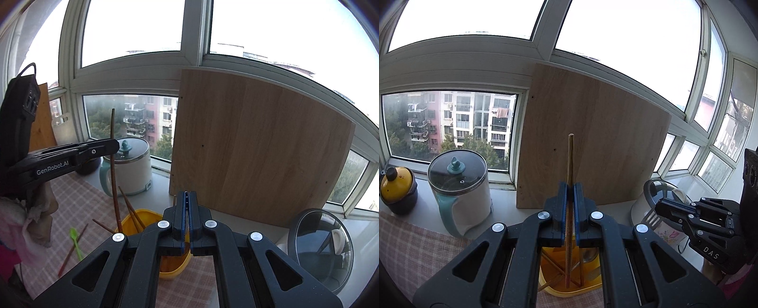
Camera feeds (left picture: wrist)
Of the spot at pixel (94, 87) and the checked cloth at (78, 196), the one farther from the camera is the spot at pixel (94, 87).
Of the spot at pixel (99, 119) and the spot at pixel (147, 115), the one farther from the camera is the spot at pixel (99, 119).
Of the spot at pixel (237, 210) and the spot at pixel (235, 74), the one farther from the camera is the spot at pixel (237, 210).
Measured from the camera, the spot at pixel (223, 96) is 33.4 cm away.
